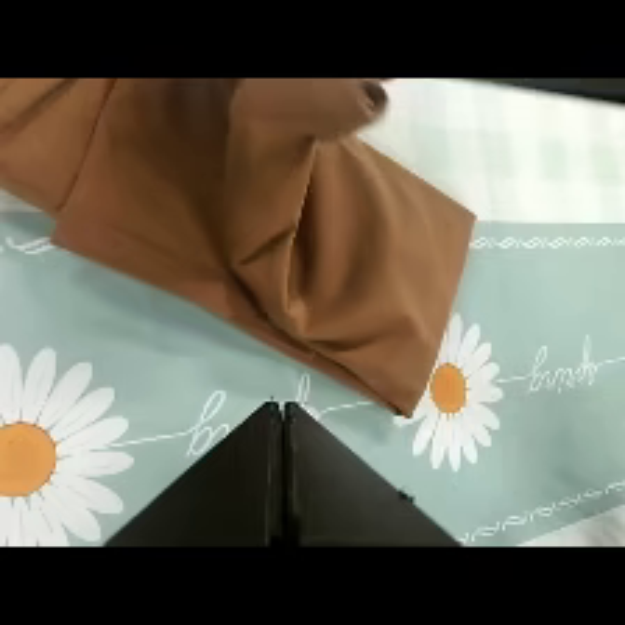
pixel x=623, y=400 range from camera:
62.3 cm.
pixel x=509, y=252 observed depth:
56.3 cm.
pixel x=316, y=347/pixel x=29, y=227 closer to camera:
Pixel x=29, y=227.
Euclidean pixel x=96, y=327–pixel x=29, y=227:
6.4 cm.
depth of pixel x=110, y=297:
37.9 cm.
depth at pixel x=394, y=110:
51.1 cm.
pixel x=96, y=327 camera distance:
37.3 cm.
